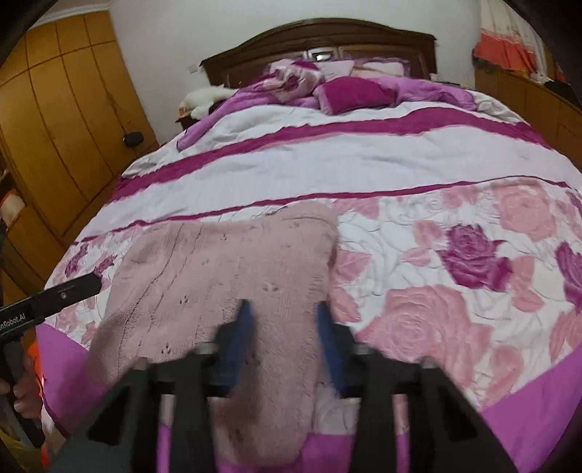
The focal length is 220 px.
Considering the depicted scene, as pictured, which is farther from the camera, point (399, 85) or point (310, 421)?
point (399, 85)

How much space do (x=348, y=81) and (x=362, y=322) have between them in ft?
2.53

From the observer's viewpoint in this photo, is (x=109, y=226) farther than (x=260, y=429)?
Yes

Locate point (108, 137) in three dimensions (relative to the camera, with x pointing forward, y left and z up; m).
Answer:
(1.460, 1.657, 1.060)

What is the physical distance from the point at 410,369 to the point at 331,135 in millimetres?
461

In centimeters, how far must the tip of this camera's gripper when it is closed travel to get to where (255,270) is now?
5.3

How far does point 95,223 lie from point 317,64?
177.6cm

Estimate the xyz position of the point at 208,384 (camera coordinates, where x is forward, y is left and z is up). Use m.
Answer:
(0.063, 0.025, -0.047)

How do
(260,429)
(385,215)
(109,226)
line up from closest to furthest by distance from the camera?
1. (260,429)
2. (385,215)
3. (109,226)

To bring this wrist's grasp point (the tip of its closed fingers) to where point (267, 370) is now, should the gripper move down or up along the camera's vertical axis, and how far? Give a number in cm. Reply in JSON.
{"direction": "down", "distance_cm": 3.5}

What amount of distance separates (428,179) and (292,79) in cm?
65.8

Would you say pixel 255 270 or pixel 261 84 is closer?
pixel 255 270

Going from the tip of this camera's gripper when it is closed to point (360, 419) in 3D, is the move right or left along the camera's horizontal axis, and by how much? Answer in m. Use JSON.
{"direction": "right", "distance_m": 0.021}

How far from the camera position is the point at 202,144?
66.9cm

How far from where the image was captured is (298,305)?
14.6 cm

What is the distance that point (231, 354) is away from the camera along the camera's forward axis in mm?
79

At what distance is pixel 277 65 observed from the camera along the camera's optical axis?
1353 mm

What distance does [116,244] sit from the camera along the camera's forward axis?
377 millimetres

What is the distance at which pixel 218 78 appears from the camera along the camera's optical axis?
1559 mm

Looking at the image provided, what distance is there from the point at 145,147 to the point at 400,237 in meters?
2.65

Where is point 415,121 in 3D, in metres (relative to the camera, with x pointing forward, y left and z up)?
(0.417, -0.337, 0.318)

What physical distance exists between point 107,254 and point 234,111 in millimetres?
623

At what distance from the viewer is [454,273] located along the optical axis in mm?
166

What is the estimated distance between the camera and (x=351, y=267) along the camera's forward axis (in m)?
0.20

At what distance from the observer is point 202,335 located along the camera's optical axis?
0.14 meters

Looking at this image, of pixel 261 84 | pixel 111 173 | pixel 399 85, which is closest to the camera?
pixel 399 85

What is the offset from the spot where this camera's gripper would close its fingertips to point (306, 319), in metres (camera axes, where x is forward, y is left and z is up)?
(0.010, -0.015, -0.010)
